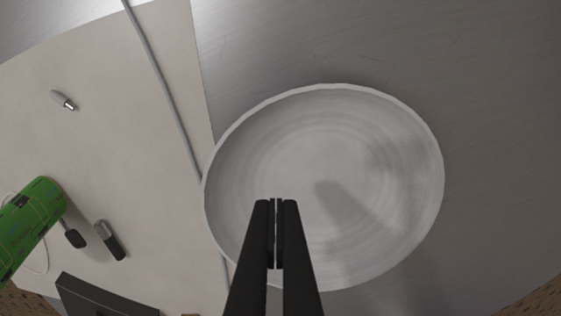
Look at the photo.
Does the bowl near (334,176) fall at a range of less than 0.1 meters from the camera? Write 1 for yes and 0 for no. 0
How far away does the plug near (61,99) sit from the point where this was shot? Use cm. 19.7
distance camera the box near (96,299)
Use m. 0.300
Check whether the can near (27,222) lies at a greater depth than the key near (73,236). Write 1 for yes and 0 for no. 0
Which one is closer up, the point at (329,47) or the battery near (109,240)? point at (329,47)
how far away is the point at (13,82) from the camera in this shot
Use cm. 19.3
